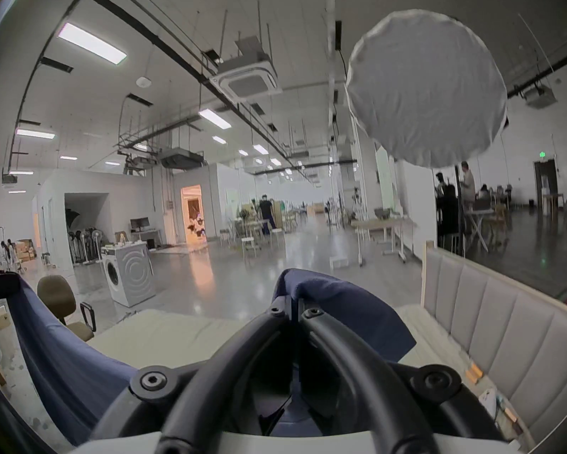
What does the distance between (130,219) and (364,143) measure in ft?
27.72

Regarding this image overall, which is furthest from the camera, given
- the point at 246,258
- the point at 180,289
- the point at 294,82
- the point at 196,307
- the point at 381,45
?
the point at 294,82

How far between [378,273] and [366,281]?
311mm

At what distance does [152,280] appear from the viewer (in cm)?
260.8

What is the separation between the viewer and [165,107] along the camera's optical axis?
542.3cm

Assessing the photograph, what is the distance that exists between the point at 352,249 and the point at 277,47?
5.39 metres

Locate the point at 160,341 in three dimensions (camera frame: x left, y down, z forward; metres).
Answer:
(0.709, 0.663, 0.901)

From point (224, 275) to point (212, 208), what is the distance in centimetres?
424.0

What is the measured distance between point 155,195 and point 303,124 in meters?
6.82

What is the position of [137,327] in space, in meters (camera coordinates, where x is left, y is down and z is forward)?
(0.982, 0.688, 1.019)

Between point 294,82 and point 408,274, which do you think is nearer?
point 408,274

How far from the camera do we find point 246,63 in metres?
2.38

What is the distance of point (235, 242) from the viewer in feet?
21.92

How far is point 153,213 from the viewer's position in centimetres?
702.1

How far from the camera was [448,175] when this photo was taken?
4196 mm

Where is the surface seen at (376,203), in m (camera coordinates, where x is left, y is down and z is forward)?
(-2.664, -0.640, 5.353)

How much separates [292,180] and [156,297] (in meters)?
6.33

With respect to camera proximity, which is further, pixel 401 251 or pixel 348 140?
pixel 348 140

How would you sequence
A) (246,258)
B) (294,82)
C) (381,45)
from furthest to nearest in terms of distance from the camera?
(294,82) > (246,258) > (381,45)

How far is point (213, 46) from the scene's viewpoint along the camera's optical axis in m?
3.39

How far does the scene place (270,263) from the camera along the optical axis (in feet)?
13.60

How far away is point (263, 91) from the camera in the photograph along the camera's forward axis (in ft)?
10.21
